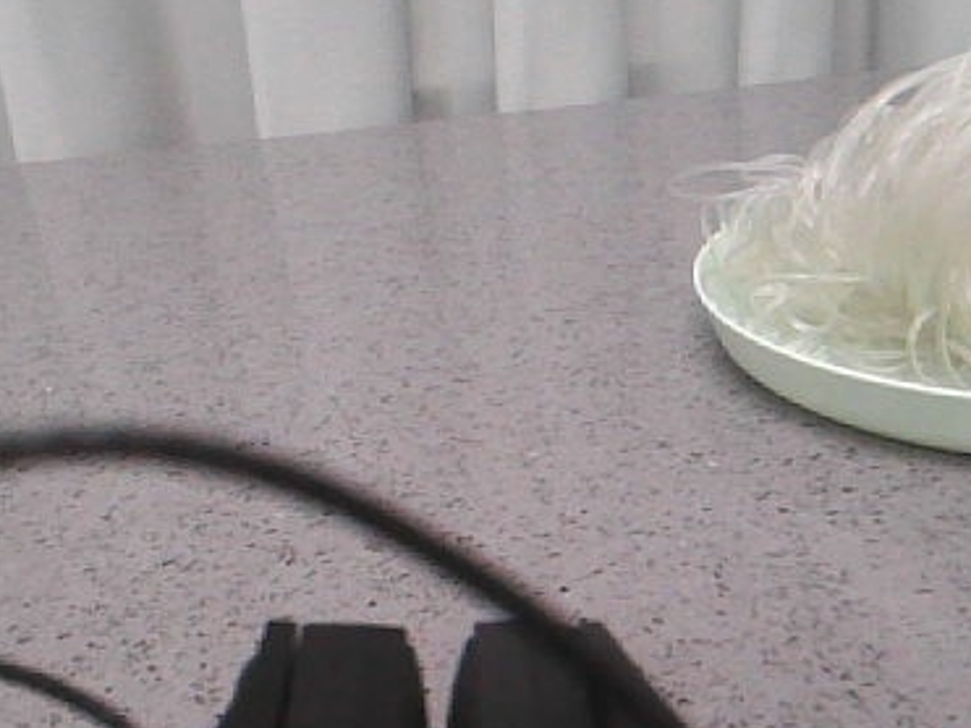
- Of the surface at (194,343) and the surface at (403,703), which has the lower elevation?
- The surface at (194,343) is lower.
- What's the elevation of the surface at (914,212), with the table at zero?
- It's 1.9 inches up.
